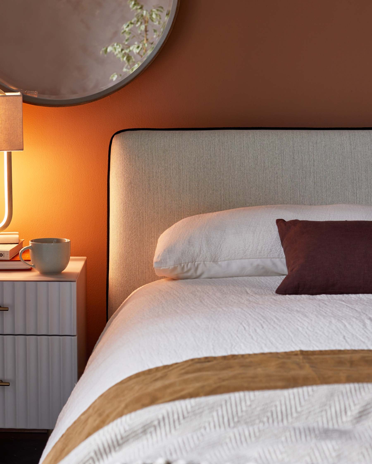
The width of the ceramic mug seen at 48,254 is 0.09 m.
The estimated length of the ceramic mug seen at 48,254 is 0.13 m.
